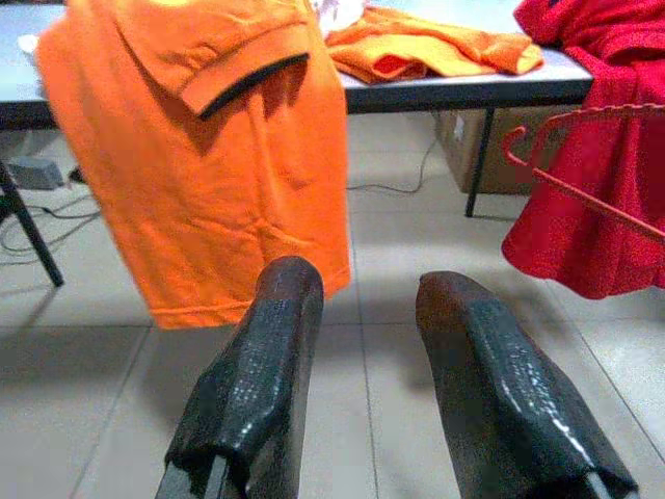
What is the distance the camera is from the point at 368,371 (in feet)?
3.222

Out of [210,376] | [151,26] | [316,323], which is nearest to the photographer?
[210,376]

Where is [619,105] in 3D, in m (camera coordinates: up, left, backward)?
(0.138, -0.271, -0.397)

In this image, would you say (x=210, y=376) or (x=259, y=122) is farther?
(x=259, y=122)

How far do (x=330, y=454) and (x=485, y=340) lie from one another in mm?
840

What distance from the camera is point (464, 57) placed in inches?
16.44

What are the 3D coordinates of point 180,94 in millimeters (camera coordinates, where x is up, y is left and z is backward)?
(112, 110, -300)

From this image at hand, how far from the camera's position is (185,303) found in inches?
16.20

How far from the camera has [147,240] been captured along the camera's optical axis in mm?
372

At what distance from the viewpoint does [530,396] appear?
0.194 feet

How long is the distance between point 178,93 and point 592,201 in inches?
16.34

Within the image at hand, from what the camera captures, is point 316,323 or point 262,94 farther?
point 262,94

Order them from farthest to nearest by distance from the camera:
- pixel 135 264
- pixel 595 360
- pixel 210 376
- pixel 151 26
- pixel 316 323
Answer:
pixel 595 360 → pixel 135 264 → pixel 151 26 → pixel 316 323 → pixel 210 376

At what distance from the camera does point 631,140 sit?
41.3 centimetres

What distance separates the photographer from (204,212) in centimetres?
35.3

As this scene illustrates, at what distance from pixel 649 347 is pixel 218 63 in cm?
119.9

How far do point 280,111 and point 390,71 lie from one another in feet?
0.373

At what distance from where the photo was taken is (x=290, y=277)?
86 millimetres

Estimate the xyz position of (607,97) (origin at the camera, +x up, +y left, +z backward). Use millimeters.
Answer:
(145, -257, -394)

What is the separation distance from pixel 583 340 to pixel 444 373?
116.9cm

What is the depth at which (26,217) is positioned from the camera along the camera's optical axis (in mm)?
1070

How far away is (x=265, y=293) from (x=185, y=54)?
0.270 metres

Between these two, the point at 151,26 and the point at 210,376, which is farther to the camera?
the point at 151,26
